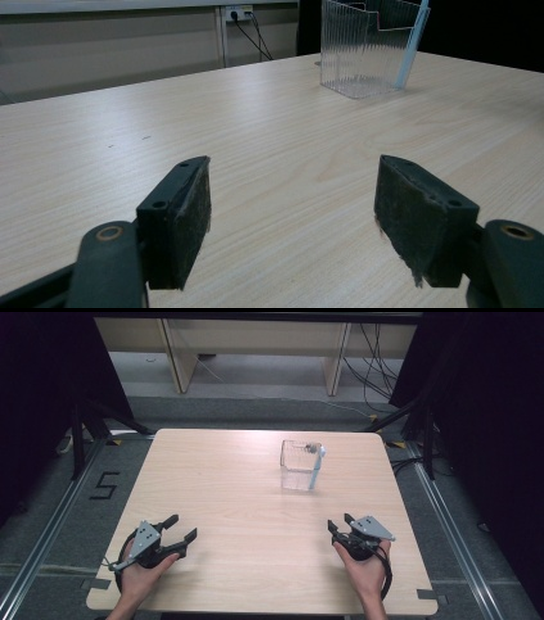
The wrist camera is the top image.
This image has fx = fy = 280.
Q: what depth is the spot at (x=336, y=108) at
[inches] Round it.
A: It's 13 inches away.
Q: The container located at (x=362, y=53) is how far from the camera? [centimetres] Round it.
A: Its depth is about 33 centimetres.
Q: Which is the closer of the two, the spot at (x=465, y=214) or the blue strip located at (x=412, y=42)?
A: The spot at (x=465, y=214) is closer to the camera.
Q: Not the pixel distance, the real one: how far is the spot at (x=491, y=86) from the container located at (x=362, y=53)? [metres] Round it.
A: About 0.23 metres.
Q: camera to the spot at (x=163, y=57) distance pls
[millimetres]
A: 1441 millimetres, roughly.
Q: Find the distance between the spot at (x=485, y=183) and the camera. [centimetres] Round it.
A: About 21 centimetres.
